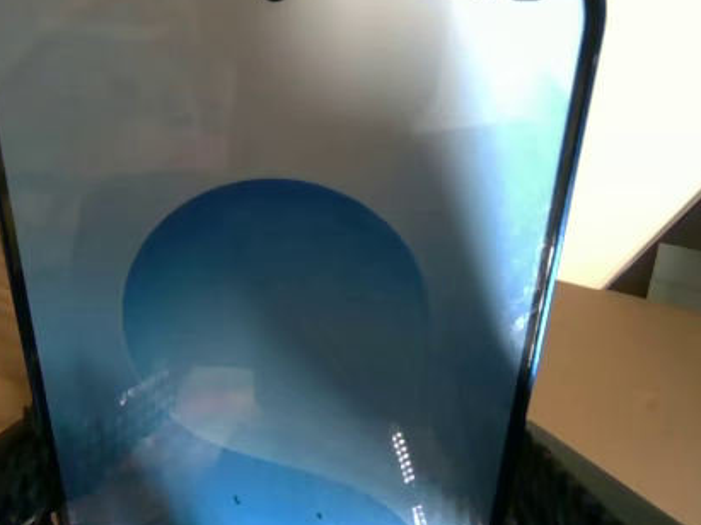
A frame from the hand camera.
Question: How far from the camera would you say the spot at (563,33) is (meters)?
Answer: Around 0.065 m

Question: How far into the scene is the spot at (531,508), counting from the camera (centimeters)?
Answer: Around 8.1 cm

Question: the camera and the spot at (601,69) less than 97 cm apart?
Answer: Yep

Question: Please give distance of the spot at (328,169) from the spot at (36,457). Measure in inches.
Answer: Around 2.4 in

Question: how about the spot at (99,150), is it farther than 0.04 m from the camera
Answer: Yep

